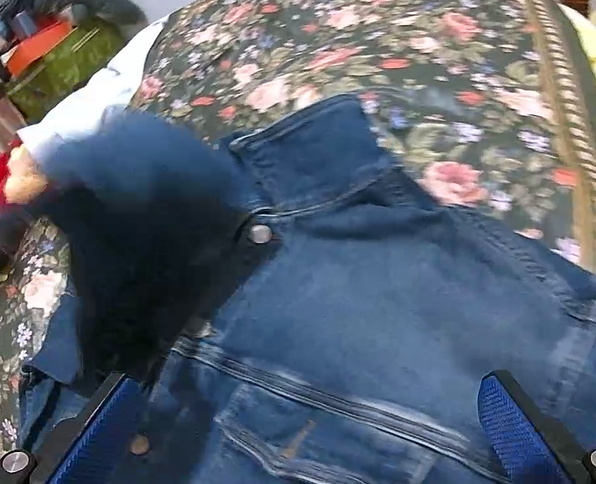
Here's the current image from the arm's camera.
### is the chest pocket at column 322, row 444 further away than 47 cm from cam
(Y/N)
N

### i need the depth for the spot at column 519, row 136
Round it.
The camera is 29 cm from the spot at column 519, row 136.

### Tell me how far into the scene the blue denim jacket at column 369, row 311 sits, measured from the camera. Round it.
Approximately 25 cm.

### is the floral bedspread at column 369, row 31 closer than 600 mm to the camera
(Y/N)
Y

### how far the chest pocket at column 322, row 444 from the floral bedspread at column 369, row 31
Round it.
Looks like 46 cm.

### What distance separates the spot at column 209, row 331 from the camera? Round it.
Its depth is about 29 cm.

